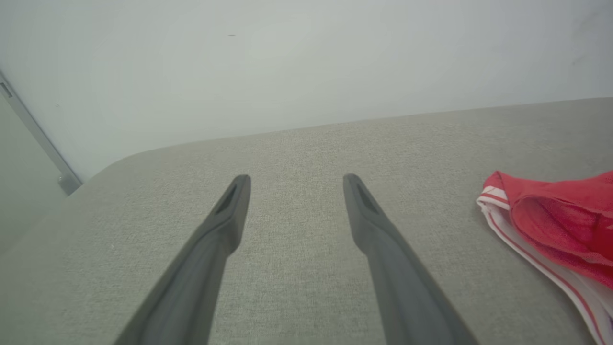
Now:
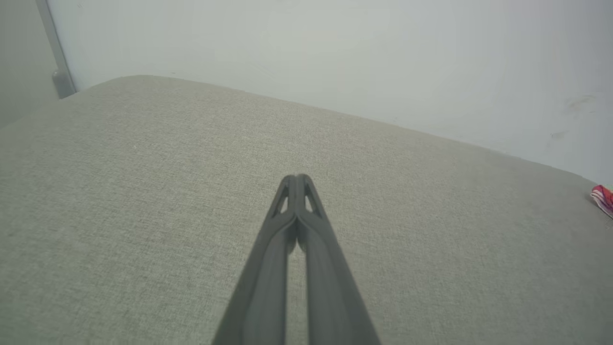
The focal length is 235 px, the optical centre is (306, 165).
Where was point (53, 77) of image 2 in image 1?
[59, 182]
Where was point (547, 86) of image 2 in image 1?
[547, 15]
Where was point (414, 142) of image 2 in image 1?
[417, 131]
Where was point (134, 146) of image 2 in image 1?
[111, 245]
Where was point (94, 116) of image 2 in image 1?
[76, 221]
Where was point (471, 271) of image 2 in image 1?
[539, 284]
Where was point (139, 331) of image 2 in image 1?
out of view
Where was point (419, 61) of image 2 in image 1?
[395, 41]
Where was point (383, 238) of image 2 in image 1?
hidden
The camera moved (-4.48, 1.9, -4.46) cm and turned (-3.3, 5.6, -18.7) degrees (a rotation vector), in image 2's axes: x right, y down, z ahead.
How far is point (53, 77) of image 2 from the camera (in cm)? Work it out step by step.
Match in image 1: (59, 182)
Lens distortion: too large to triangulate
Estimated depth: about 63.7 cm
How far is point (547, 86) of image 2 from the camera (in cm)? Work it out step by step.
Match in image 1: (547, 15)
Lens distortion: too large to triangulate
Estimated depth: about 58.4 cm
